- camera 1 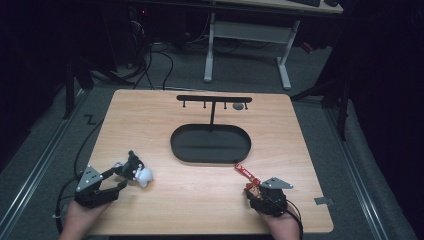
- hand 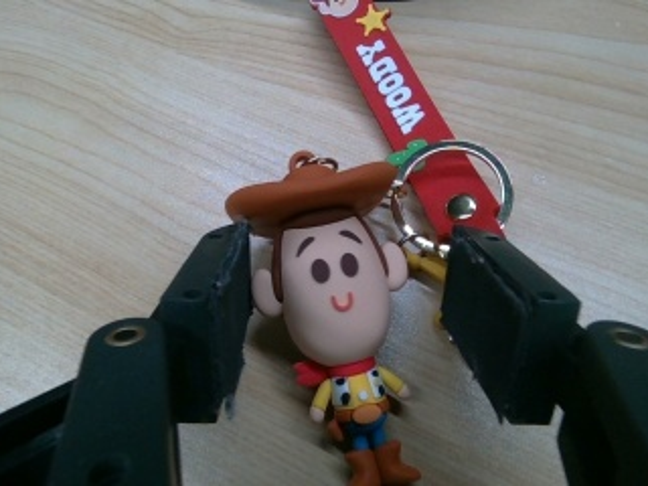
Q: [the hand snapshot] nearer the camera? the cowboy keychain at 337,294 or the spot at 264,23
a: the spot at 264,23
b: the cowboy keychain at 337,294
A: b: the cowboy keychain at 337,294
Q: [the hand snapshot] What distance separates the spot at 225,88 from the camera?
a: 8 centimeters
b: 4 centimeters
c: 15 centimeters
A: c: 15 centimeters
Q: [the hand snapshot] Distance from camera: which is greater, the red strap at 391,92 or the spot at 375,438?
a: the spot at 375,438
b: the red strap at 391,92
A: b: the red strap at 391,92
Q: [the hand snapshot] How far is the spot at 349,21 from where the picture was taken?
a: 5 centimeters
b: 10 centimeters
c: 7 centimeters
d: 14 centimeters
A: d: 14 centimeters
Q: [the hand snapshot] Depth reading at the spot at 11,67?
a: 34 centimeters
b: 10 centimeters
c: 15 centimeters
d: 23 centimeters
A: c: 15 centimeters
